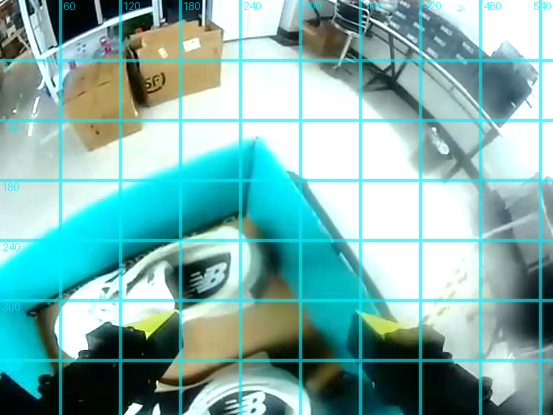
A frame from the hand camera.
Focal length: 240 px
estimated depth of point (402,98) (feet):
7.0
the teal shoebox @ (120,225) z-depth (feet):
0.6
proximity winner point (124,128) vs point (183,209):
point (183,209)
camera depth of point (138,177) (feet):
3.9
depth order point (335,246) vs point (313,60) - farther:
point (313,60)
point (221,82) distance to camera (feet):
5.5
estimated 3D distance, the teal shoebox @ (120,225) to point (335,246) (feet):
0.7
